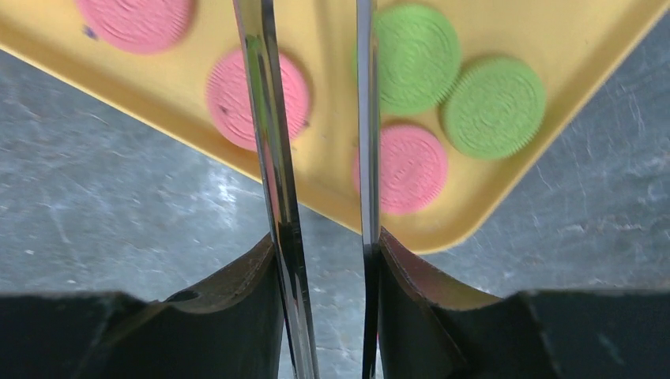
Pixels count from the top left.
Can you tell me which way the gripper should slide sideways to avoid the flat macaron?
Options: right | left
left
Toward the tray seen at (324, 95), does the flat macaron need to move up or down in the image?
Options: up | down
up
